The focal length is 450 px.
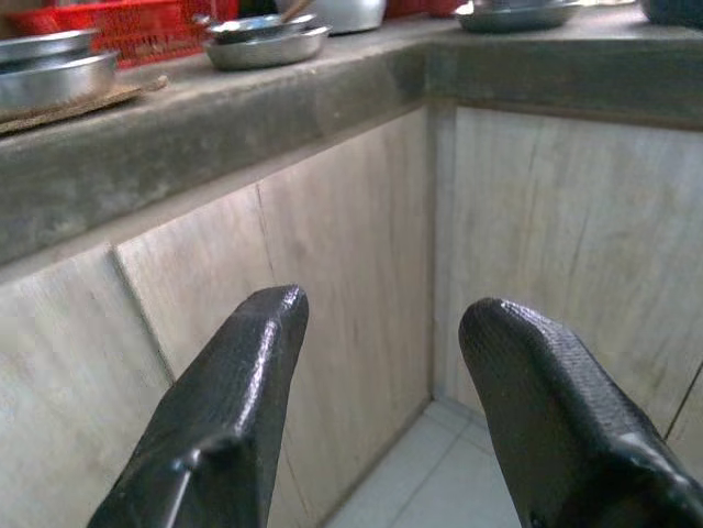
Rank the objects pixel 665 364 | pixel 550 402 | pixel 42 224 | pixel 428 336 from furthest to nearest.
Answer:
pixel 428 336 > pixel 665 364 > pixel 42 224 > pixel 550 402

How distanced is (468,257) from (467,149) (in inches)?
7.84

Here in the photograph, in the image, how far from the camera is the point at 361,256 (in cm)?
67.1

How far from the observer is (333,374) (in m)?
0.717

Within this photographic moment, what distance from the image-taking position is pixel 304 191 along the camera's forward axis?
0.542 meters

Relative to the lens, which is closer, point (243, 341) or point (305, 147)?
point (243, 341)

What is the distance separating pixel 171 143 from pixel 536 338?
399 mm

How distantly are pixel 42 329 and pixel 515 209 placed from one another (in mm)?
613

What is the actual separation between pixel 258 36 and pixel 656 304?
0.621m

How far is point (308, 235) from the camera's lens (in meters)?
0.571

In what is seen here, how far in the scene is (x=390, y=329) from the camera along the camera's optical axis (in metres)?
0.806

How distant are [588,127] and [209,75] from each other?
471 mm

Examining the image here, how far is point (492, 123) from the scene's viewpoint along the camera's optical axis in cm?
64.3

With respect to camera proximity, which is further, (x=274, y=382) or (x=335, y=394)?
(x=335, y=394)

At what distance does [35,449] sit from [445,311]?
69.2 cm

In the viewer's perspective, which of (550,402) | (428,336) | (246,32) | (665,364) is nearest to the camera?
(550,402)

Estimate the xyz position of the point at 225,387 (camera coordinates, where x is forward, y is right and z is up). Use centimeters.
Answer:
(6.3, -1.8, -1.7)

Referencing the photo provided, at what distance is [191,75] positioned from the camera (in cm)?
55.1

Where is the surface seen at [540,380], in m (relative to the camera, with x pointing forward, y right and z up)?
(0.069, 0.029, -0.018)

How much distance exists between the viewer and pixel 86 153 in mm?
355

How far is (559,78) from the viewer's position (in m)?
0.537

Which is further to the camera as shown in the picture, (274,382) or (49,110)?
(49,110)

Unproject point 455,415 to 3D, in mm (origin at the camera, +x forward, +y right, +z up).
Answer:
(1034, 234, -347)
